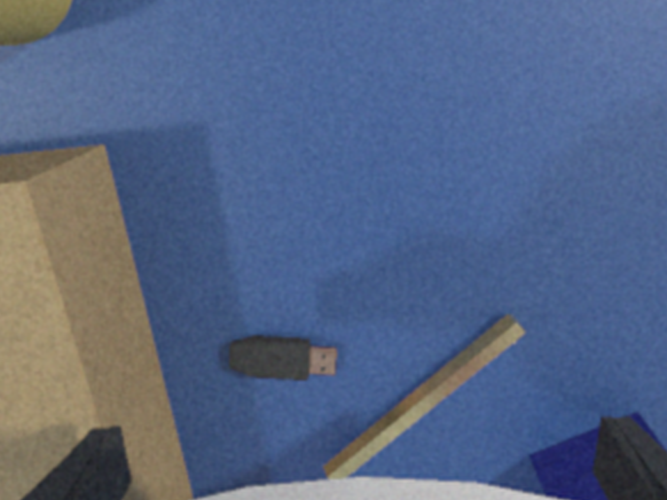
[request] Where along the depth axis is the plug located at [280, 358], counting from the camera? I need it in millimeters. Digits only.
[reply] 164
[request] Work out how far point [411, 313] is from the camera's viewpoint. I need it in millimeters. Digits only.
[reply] 165
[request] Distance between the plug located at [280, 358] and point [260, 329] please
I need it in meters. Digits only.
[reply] 0.010
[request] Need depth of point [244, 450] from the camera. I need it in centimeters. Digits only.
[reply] 18.0
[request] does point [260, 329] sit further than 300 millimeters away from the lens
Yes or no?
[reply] no
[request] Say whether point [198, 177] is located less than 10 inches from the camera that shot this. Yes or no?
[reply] yes
